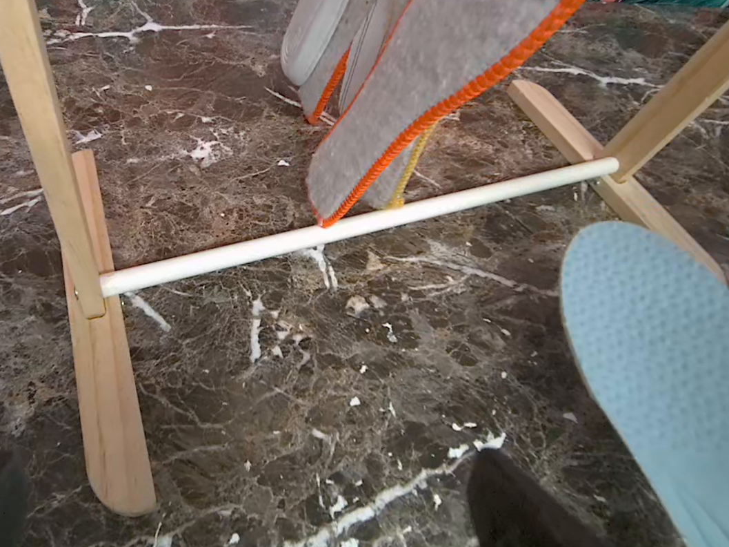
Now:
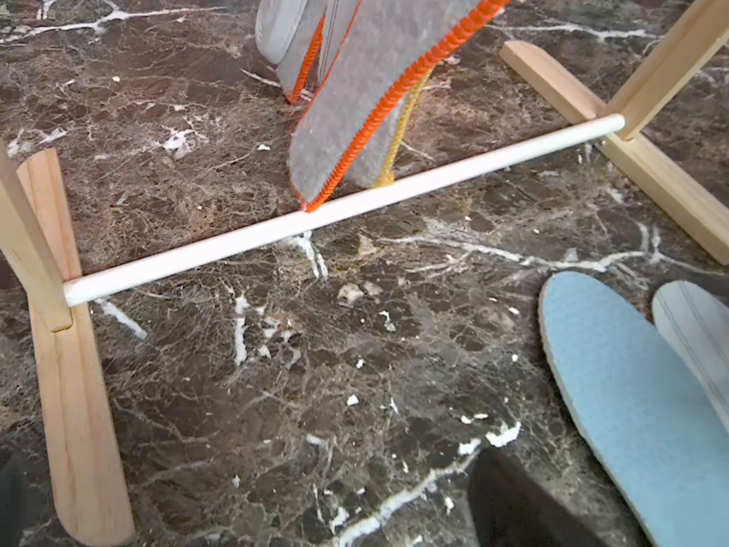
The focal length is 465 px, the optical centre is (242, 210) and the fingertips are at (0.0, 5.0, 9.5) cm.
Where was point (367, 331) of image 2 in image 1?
[371, 340]
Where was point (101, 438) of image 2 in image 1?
[129, 417]
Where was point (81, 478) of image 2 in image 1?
[110, 451]
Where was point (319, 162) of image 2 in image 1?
[338, 183]
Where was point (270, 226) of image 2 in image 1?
[289, 237]
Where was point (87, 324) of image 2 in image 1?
[118, 314]
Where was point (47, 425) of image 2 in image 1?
[81, 402]
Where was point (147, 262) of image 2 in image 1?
[177, 261]
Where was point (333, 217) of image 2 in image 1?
[346, 234]
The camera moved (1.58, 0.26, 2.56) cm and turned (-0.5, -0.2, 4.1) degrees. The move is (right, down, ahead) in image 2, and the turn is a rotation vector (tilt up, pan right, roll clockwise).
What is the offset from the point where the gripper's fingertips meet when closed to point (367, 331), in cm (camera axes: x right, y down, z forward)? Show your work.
In image 1: (371, 340)
Lens distortion: small
With the camera's turn undone = (371, 340) rotated by (0.5, 0.2, -4.1) degrees = (381, 326)
Shift in x = 381 - 367 = 14 px
Pixels from centre = 381 - 242 = 139 px
Depth = (focal length * move right - pixels from centre * move ahead) / shift = (465 * 1.58 - 139 * 2.56) / 14 = (734.7 - 355.84) / 14 = 378.86 / 14 = 27.1 cm
Right of the camera ~ 7.3 cm
Down from the camera ~ 6.6 cm
From the fingertips = (right, down, depth) - fingertips = (7.3, 6.6, 27.1) - (0.0, 5.0, 9.5) = (7.3, 1.6, 17.6) cm
Is that point where the fingertips would close? no
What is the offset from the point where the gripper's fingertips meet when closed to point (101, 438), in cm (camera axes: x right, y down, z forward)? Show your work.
In image 1: (129, 417)
Lens distortion: small
With the camera's turn undone = (129, 417) rotated by (0.5, 0.2, -4.1) degrees = (146, 419)
Shift in x = 146 - 101 = 45 px
Pixels from centre = 146 - 242 = -96 px
Depth = (focal length * move right - pixels from centre * move ahead) / shift = (465 * 1.58 - (-96) * 2.56) / 45 = (734.7 - (-245.76)) / 45 = 980.46 / 45 = 21.8 cm
Right of the camera ~ -6.6 cm
Down from the camera ~ 10.0 cm
From the fingertips = (right, down, depth) - fingertips = (-6.6, 10.0, 21.8) - (0.0, 5.0, 9.5) = (-6.6, 5.0, 12.3) cm
Is that point where the fingertips would close? no
